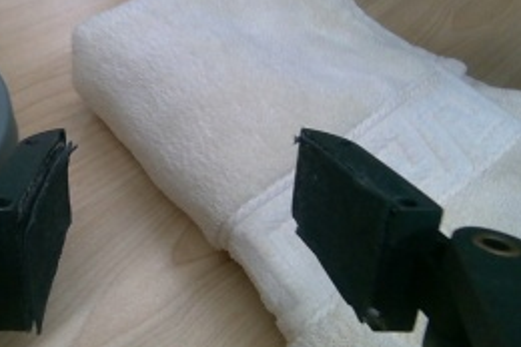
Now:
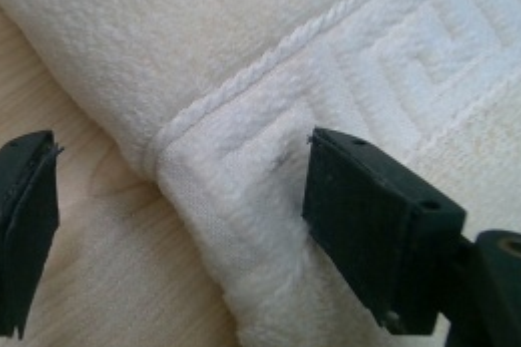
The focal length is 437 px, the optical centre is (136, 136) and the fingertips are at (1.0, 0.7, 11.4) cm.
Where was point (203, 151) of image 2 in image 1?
[256, 230]
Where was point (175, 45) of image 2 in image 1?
[237, 165]
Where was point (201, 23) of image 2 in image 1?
[253, 152]
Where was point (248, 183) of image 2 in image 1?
[286, 249]
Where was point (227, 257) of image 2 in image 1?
[275, 297]
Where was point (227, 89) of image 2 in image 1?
[270, 192]
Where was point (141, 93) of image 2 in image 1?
[218, 194]
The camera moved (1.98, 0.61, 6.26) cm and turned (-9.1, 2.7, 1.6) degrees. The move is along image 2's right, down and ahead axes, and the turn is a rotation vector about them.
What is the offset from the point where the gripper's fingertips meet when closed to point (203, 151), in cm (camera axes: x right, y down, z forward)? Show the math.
Same point in image 1: (256, 230)
Lens distortion: small
Corrected for the turn = (256, 230) rotated by (9.1, -2.7, -1.6) degrees = (233, 156)
Shift in x = 233 − 203 = 30 px
Pixels from centre = 233 − 136 = 97 px
Depth = (focal length × move right − pixels from centre × move ahead) ÷ shift = (437 × 1.98 − 97 × 6.26) ÷ 30 = (865.26 − 607.22) ÷ 30 = 258.04 ÷ 30 = 8.6 cm
Right of the camera = (x − centre x) × depth ÷ focal length = (203 − 136) × 8.6 ÷ 437 = 1.3 cm
Down from the camera = (y − centre y) × depth ÷ focal length = (151 − 136) × 8.6 ÷ 437 = 0.3 cm
From the fingertips = (right, down, depth) − fingertips = (1.3, 0.3, 8.6) − (1.0, 0.7, 11.4) = (0.3, -0.4, -2.8) cm
Would closing now pinch that exact spot? maybe
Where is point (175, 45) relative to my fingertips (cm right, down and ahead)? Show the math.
Same point in image 1: (237, 165)
Lens distortion: small
Corrected for the turn = (237, 165) rotated by (9.1, -2.7, -1.6) degrees = (216, 93)
Shift in y = 93 − 45 = 48 px
Pixels from centre = 93 − 136 = -43 px
Depth = (focal length × move down − pixels from centre × move ahead) ÷ shift = (437 × 0.61 − (-43) × 6.26) ÷ 48 = (266.57 − (-269.18)) ÷ 48 = 535.75 ÷ 48 = 11.2 cm
Right of the camera = (x − centre x) × depth ÷ focal length = (175 − 136) × 11.2 ÷ 437 = 1.0 cm
Down from the camera = (y − centre y) × depth ÷ focal length = (45 − 136) × 11.2 ÷ 437 = -2.3 cm
From the fingertips = (right, down, depth) − fingertips = (1.0, -2.3, 11.2) − (1.0, 0.7, 11.4) = (0.0, -3.0, -0.2) cm
Would closing now pinch that exact spot? no
